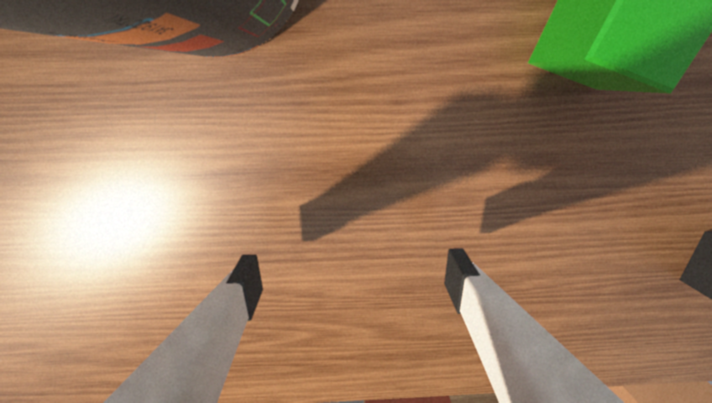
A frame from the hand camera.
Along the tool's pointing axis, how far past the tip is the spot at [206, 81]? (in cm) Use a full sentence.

Counting only the direction the gripper points, the spot at [206, 81] is ahead of the jaw tips by 2.5 cm.

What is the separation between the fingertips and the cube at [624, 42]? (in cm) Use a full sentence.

The separation between the fingertips and the cube at [624, 42] measures 11.8 cm.

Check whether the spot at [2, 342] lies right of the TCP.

no

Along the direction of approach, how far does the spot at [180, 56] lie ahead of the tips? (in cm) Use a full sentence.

Depth-wise, along the approach, the spot at [180, 56] lies in front of the fingers by 2.5 cm.

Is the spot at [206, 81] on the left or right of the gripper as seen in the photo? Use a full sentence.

Compared with the jaws, the spot at [206, 81] is off to the left.

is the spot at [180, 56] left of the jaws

yes

